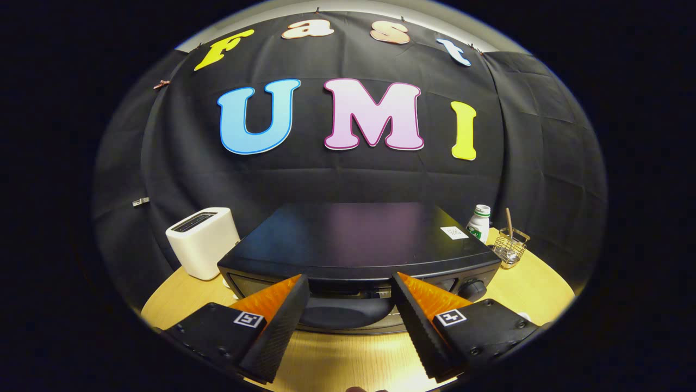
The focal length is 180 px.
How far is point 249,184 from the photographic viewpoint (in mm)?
554

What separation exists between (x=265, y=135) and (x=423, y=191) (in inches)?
24.64

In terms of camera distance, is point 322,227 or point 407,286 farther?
point 322,227

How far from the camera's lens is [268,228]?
0.762 ft

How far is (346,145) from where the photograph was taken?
0.564 metres

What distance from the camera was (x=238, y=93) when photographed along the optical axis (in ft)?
1.416

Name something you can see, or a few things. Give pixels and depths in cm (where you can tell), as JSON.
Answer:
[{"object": "green label", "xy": [476, 233]}, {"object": "black toaster oven", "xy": [353, 239], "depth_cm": 20.7}, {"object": "control knob", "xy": [472, 287], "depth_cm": 13.9}, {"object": "stick", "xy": [509, 224]}, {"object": "round wooden table", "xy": [348, 354]}, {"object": "white pop-up toaster", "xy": [202, 240], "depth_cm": 30.0}]

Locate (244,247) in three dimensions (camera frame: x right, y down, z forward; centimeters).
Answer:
(-12.9, 6.1, 18.0)

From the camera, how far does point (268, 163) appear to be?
54.4 centimetres

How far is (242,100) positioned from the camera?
44.6 centimetres

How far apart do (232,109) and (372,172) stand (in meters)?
0.598

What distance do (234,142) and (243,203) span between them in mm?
260

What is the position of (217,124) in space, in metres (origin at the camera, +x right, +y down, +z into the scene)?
(-0.507, -0.339, 0.455)

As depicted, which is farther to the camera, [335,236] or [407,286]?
[335,236]

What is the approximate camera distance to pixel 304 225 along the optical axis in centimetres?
24.5

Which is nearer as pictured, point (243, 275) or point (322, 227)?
point (243, 275)

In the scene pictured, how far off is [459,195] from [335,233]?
68.4 centimetres

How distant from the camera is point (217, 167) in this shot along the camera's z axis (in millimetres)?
509
